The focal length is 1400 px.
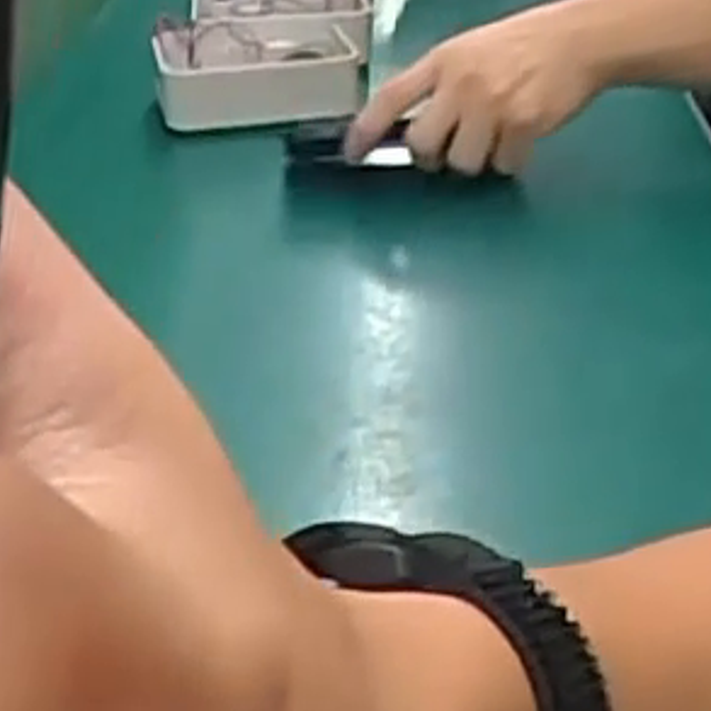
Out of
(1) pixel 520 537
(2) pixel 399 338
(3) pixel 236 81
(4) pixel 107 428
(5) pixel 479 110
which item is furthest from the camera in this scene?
(3) pixel 236 81

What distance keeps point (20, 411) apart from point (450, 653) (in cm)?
7.8

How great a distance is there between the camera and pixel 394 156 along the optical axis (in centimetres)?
80.9

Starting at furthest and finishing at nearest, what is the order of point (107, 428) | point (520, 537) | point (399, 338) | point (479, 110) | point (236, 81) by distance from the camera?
point (236, 81)
point (479, 110)
point (399, 338)
point (520, 537)
point (107, 428)

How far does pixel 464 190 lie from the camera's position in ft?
2.49

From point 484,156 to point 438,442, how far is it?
0.24 m

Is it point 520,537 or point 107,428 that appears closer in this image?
point 107,428

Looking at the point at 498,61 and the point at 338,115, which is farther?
the point at 338,115

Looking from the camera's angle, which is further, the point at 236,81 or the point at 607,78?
the point at 236,81

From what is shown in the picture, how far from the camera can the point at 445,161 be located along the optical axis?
0.77 meters

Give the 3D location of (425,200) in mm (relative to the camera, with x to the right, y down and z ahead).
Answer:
(38, -84, 759)

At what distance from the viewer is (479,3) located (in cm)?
125.5

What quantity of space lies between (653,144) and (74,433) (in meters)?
0.71

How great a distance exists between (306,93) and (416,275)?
8.40 inches

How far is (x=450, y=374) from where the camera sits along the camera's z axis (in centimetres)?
59.6

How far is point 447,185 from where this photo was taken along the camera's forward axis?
766 mm

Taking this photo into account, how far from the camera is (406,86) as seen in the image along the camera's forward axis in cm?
75.4

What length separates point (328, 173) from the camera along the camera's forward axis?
784 millimetres

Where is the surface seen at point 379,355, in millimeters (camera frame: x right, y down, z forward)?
(10, 0, 614)

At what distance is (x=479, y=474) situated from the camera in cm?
53.8

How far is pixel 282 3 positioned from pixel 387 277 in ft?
1.18

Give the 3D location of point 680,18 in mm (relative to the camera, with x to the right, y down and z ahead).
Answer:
(170, -177, 738)
